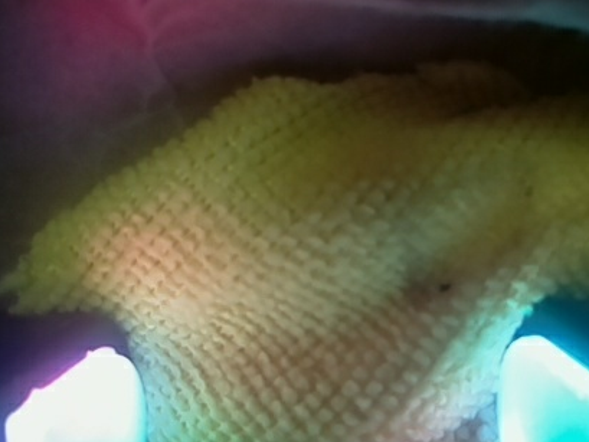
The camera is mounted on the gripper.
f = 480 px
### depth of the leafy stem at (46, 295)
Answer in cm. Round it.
This photo doesn't show any leafy stem.

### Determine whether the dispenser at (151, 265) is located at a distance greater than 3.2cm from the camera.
This photo doesn't show any dispenser.

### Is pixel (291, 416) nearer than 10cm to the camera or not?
yes

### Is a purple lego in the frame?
no

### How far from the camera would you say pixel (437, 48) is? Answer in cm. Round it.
The range from the camera to pixel (437, 48) is 8cm.

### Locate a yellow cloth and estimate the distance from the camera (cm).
(363, 275), 8cm

